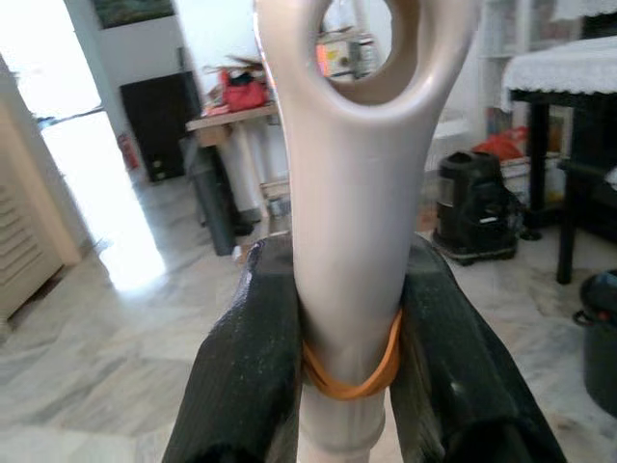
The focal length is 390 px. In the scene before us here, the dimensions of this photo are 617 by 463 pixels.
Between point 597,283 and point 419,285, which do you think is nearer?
point 419,285

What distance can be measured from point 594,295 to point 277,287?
107.5cm

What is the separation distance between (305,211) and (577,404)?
1156 millimetres

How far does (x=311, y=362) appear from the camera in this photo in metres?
0.07

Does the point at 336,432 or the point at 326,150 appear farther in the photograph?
the point at 336,432

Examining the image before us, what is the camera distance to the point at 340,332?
0.227 ft

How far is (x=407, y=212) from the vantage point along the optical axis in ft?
0.20

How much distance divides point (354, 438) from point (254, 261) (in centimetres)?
4.9

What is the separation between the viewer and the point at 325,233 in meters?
0.06

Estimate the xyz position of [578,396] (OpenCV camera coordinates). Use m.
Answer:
(0.643, 0.405, 0.951)

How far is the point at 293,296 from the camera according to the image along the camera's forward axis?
0.231 ft

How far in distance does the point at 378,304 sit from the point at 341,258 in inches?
0.45

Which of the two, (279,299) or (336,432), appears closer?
(279,299)

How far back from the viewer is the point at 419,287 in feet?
0.24

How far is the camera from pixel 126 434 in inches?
42.52

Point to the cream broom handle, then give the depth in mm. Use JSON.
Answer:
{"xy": [352, 222], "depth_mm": 60}

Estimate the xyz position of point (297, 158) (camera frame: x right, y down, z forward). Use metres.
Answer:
(-0.002, -0.011, 0.061)

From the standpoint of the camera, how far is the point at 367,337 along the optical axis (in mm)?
70
